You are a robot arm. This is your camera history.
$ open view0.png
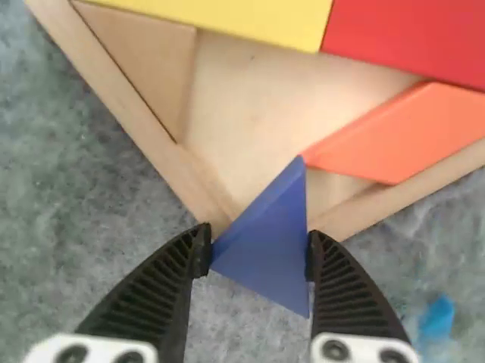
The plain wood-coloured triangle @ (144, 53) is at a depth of 3.9in.
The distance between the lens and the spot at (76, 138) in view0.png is 4.6in.
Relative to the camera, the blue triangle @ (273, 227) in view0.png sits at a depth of 4.3in.
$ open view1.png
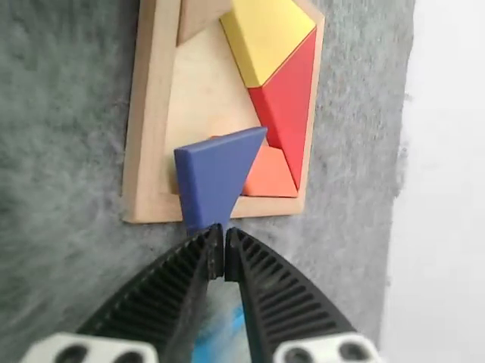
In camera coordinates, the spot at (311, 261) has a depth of 9.9in.
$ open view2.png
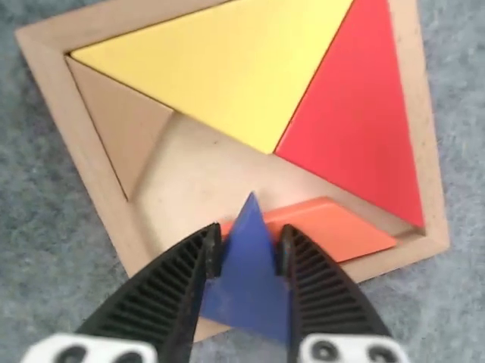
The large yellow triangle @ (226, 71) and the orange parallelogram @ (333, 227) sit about 2.7in from each other.
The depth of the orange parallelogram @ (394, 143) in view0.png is 4.3in.
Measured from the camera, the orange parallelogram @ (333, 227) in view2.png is 5.0in away.
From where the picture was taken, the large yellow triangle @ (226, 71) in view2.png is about 4.3in away.
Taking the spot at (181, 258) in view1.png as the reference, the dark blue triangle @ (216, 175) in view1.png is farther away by 1.1in.
